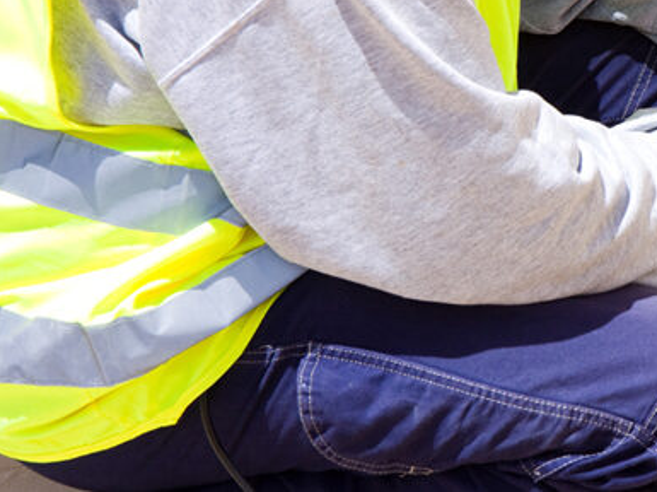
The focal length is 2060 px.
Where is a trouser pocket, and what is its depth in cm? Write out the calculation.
Location: (441, 421)
Edges: (297, 397), (645, 448)
Span in pixels = sqrt((645 - 297)**2 + (448 - 397)**2) = 352 px
Physical span ~ 23.7 cm
Depth = focal length * physical span / span in pixels = 2060 * 23.7 / 352 = 138.7 cm
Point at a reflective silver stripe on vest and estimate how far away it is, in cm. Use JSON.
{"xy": [98, 342], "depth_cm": 131.2}
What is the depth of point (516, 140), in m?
1.31
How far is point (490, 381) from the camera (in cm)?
138.0
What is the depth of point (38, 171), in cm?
131.0
